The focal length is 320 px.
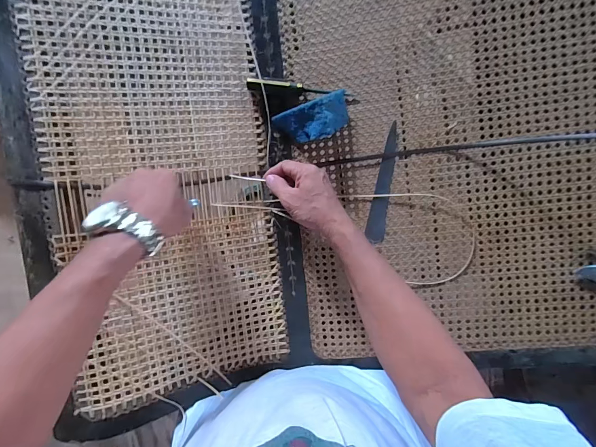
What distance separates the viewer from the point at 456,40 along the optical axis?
47.5 centimetres

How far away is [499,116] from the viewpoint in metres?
0.476

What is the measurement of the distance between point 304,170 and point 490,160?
0.280 meters

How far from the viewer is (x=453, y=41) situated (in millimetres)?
475

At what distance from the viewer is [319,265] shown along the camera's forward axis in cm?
52.9

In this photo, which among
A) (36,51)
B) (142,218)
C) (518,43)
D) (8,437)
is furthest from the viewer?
(518,43)

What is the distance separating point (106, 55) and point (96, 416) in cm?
49.5

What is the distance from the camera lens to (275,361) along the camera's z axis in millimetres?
549

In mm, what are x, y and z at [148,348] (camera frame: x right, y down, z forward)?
(-219, 184, 475)

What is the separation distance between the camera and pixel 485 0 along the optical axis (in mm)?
466

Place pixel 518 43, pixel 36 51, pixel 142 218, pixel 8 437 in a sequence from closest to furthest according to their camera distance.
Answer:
pixel 8 437 → pixel 142 218 → pixel 36 51 → pixel 518 43

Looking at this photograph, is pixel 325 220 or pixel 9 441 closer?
pixel 9 441

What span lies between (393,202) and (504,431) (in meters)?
0.315

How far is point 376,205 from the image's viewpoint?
0.511 m

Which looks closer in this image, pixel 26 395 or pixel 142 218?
pixel 26 395

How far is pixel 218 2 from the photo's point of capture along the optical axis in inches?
19.51

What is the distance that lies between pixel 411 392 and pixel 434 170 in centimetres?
31.1

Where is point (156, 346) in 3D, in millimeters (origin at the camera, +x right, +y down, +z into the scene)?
(-209, 183, 480)

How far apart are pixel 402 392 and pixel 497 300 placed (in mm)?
245

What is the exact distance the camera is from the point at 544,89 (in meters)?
0.467

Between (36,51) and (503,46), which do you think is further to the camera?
(503,46)

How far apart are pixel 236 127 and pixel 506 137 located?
1.325ft

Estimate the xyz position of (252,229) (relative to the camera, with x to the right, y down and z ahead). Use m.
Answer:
(-0.074, 0.009, 0.524)
